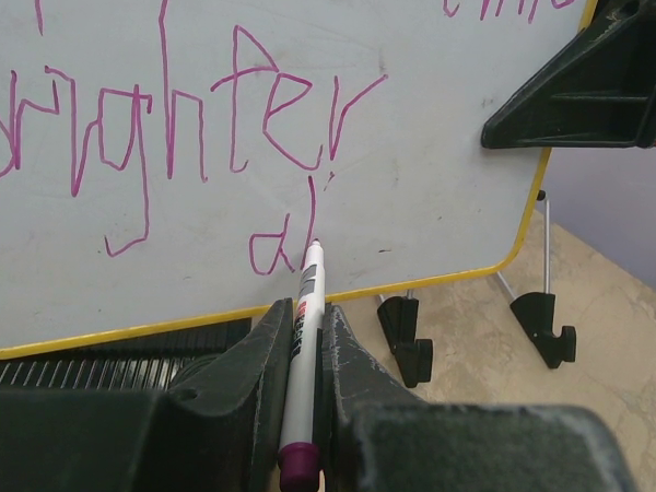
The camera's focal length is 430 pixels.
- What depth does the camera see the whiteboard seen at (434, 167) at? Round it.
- 21 cm
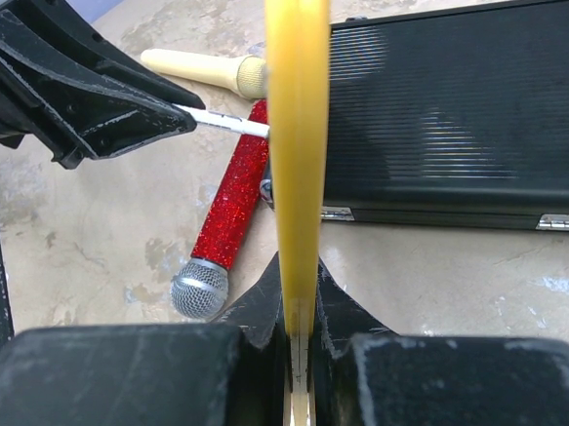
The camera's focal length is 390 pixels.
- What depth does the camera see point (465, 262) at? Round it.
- 30 cm
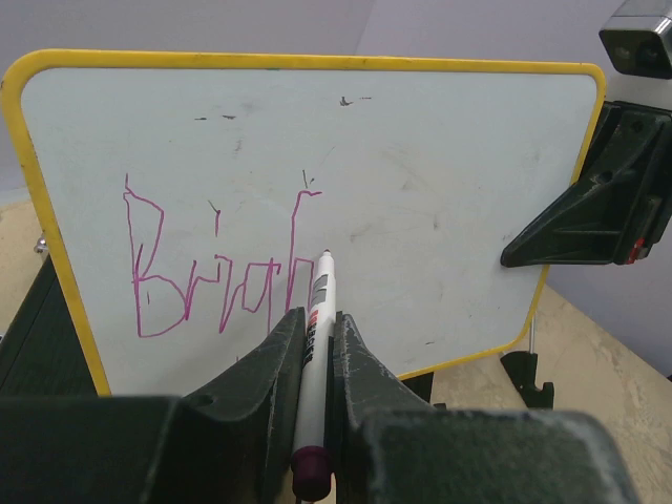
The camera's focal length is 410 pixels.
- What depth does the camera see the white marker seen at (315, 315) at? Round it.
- 14 cm
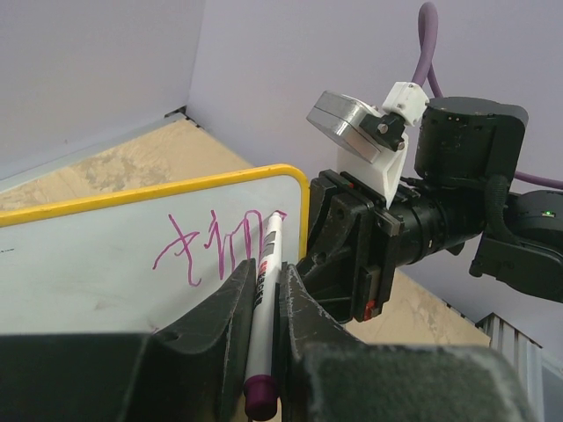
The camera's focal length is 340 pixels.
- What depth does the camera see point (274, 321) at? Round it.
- 11 cm
